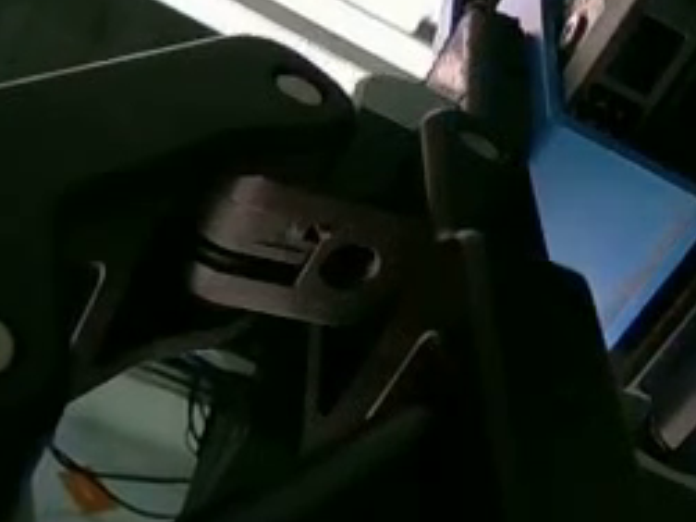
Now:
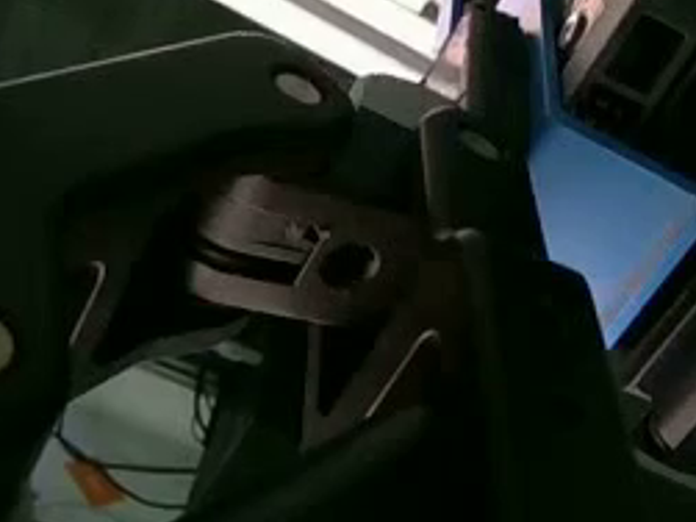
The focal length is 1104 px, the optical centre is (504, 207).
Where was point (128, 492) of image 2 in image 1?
[120, 501]
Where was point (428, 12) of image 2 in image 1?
[421, 32]
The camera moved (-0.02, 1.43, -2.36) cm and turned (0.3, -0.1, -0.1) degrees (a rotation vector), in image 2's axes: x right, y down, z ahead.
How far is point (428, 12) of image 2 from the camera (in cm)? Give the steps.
Match in image 1: (421, 32)
Lens distortion: small
Without the rotation = (421, 32) rotated by (-0.3, 0.1, 0.1) degrees = (423, 38)
Shift in y = 38 - 12 = 26 px
Pixels from centre = 38 - 207 = -169 px
Depth = (focal length · move down - pixels from centre · move ahead) / shift = (1104 · 1.43 - (-169) · (-2.36)) / 26 = (1578.72 - 398.84) / 26 = 1179.88 / 26 = 45.4 cm
